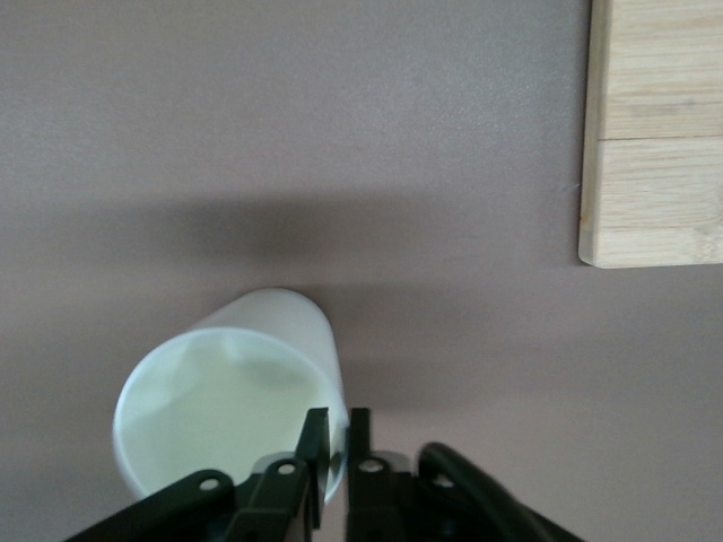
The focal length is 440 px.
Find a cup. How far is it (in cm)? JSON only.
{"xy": [219, 400], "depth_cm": 19.6}
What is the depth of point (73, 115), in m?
0.191
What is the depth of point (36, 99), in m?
0.190
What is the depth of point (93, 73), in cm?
18.7
